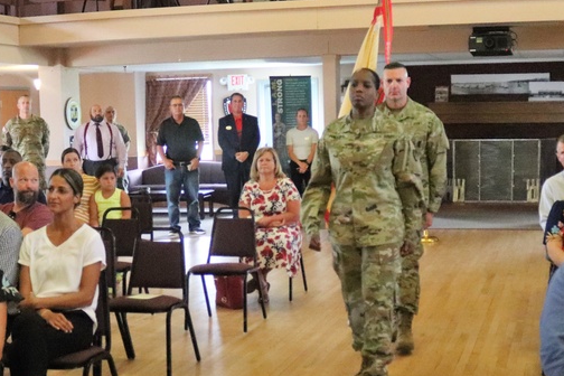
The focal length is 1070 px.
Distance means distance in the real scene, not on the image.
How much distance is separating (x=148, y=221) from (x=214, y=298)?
895 mm

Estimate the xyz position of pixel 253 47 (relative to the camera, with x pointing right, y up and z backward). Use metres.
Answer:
(-0.35, 1.75, -13.46)

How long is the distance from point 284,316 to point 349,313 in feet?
7.23

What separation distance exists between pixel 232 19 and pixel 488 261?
4385 millimetres

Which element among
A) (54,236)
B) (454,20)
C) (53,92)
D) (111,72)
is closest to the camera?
(54,236)

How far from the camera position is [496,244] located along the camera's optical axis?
1133 centimetres

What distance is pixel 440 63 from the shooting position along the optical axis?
54.0 feet

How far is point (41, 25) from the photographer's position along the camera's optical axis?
1314 centimetres

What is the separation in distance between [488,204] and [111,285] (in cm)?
1053

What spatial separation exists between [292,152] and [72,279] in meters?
7.90

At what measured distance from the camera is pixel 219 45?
1352 centimetres

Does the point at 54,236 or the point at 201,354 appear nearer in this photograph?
the point at 54,236

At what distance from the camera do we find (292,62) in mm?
14770

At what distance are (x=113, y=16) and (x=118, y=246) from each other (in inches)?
244

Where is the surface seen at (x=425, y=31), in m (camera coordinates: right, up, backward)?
(1.76, 1.90, -13.08)

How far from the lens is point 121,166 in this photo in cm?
1215

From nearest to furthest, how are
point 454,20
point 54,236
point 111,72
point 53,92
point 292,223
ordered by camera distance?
point 54,236 → point 292,223 → point 454,20 → point 53,92 → point 111,72

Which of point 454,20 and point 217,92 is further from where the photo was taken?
point 217,92

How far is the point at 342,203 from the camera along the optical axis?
5211mm

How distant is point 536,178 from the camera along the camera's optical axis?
1536cm

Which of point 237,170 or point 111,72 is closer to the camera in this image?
point 237,170

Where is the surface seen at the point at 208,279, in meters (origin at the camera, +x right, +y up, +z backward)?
(-0.65, -0.81, -9.47)

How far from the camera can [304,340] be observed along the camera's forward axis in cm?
672
